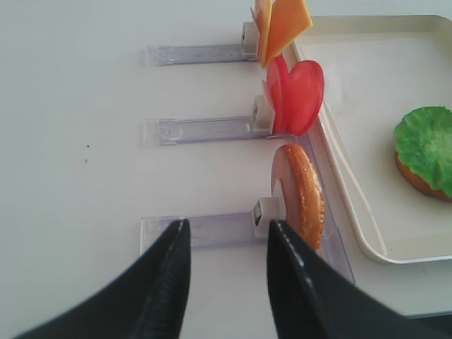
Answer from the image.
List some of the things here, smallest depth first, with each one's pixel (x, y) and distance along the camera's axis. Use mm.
brown toy bread bun: [298, 177], 253 mm
red toy tomato slice: [277, 86], 345 mm
red toy tomato slice: [306, 80], 352 mm
brown toy bread bun: [414, 179], 359 mm
green toy lettuce: [424, 135], 381 mm
orange toy cheese slice: [263, 35], 432 mm
white plastic tray: [378, 70], 468 mm

